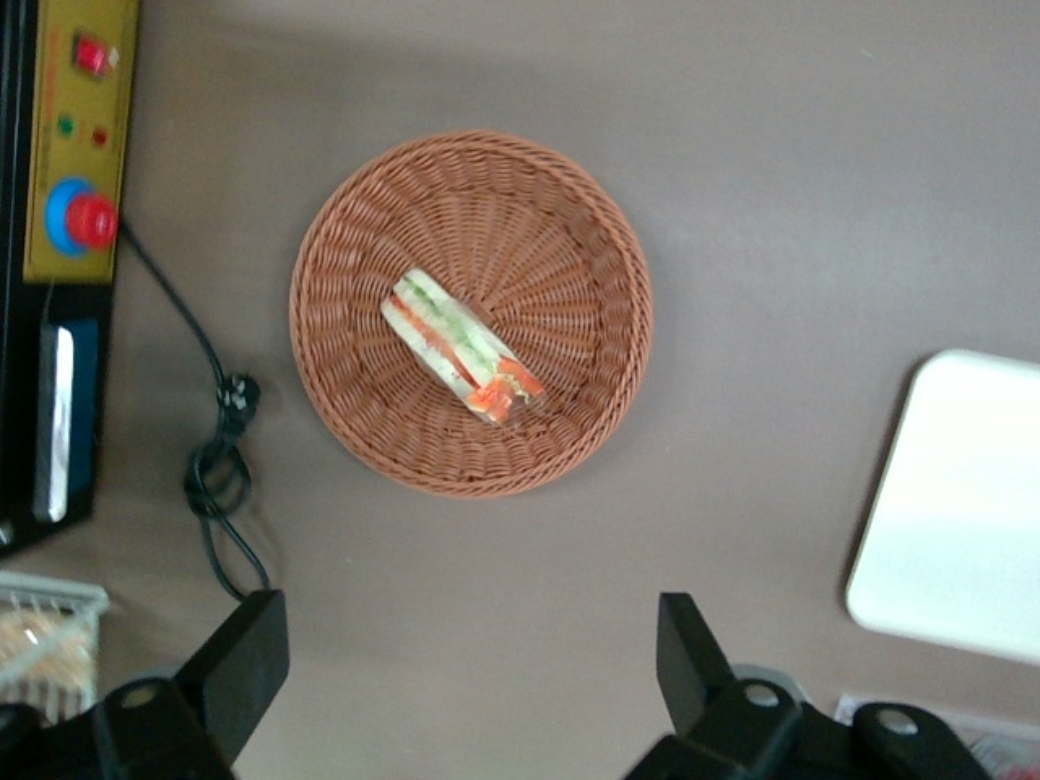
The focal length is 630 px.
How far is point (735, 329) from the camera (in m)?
0.554
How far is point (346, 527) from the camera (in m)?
0.599
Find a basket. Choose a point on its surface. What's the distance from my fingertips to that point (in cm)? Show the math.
Where the fingertips would meet: pixel (477, 600), depth ≈ 16.3 cm
Basket: pixel (569, 426), depth ≈ 54.4 cm
Forward = object depth − fingertip depth = 54.4 − 16.3 = 38.1 cm
Right of the fingertips ≈ 5.1 cm
Down from the fingertips ≈ -2.8 cm
Straight-line distance = √(forward² + right² + down²) = √(38.1² + 5.1² + (-2.8)²) = 38.5 cm
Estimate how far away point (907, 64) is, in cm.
51.1
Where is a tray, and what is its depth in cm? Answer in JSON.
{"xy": [959, 506], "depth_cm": 57.2}
